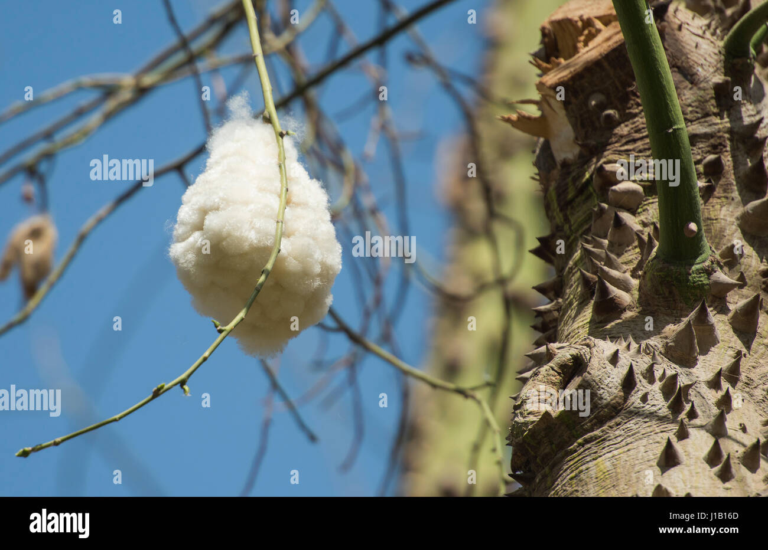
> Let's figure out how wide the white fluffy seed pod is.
9.3 cm
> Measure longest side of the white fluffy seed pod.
14.5 cm
